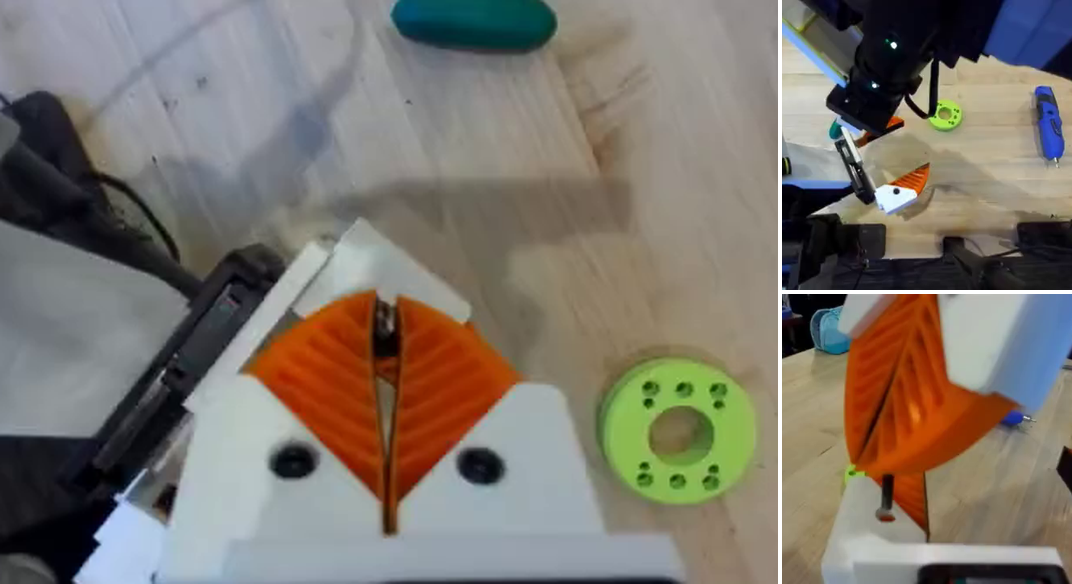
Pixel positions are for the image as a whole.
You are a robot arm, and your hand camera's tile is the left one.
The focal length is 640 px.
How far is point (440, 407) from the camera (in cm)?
12.8
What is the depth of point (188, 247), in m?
0.410
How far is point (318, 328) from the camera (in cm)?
15.1
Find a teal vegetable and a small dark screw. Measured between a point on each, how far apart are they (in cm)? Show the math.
Teal vegetable: pixel (476, 19), depth ≈ 35.1 cm
Small dark screw: pixel (380, 331), depth ≈ 16.1 cm
Difference in the image plane ≈ 17.1 cm
Depth difference = 35.1 - 16.1 = 19.0 cm
Distance = √(difference in the image plane² + depth difference²) = √(17.1² + 19.0²) = 25.6 cm
